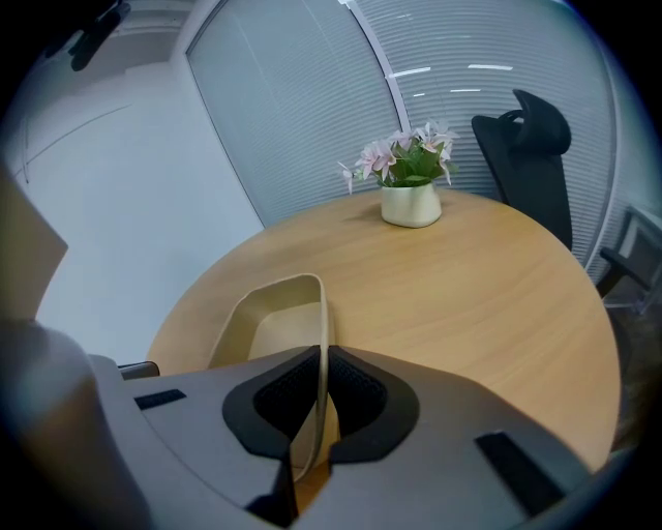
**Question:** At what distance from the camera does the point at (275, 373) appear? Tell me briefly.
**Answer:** From the lens, the point at (275, 373) is about 6.6 cm away.

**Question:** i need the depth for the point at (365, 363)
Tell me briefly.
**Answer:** The distance from the camera to the point at (365, 363) is 7.8 cm.

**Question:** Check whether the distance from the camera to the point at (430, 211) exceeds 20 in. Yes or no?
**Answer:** No

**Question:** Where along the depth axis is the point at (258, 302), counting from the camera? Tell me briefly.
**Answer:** The point at (258, 302) appears at a camera distance of 17.1 cm.

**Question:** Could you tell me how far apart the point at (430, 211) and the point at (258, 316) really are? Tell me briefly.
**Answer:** Straight-line distance, the point at (430, 211) to the point at (258, 316): 31.0 cm.

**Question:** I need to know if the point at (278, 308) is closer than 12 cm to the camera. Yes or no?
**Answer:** No

